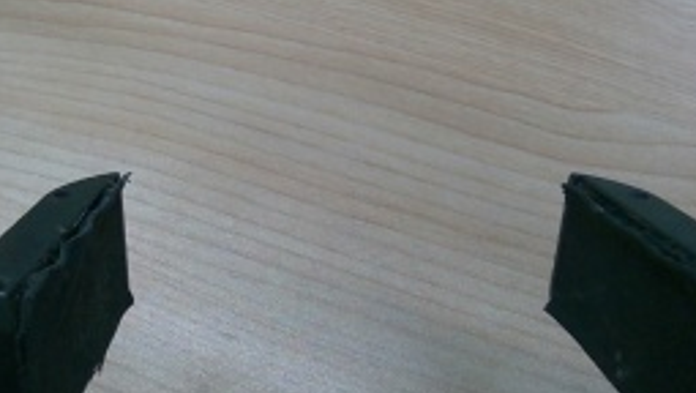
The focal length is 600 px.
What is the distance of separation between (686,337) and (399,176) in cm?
9.1

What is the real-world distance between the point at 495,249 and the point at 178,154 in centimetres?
8.6

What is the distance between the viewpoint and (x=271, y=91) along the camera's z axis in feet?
0.563

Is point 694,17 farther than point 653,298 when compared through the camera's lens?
Yes

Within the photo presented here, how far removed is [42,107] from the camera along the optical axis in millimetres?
166

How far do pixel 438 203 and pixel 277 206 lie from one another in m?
0.041

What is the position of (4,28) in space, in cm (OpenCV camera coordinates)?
(-11.3, -5.5, 18.2)

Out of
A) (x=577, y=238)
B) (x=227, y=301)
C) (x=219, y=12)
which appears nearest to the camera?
(x=577, y=238)

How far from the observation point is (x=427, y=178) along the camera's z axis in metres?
0.158

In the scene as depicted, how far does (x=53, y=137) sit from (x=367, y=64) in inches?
3.69

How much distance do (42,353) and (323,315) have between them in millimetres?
79

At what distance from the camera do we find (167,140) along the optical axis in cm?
16.1

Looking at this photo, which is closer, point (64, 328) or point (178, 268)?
point (64, 328)

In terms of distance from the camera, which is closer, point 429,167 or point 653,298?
point 653,298

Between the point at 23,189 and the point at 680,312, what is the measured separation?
14.8 centimetres

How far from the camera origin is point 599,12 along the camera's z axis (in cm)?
19.2

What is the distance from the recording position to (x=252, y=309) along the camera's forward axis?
137 millimetres

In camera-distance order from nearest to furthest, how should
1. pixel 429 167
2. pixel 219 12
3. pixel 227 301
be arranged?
pixel 227 301 < pixel 429 167 < pixel 219 12

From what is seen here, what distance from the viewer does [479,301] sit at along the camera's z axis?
0.141 meters

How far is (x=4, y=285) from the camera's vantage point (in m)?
0.060

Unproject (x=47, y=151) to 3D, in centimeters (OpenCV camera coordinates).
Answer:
(-8.4, -1.3, 15.8)

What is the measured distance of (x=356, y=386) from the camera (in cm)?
13.0

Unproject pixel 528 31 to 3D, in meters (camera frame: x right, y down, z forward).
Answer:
(0.055, -0.051, 0.187)
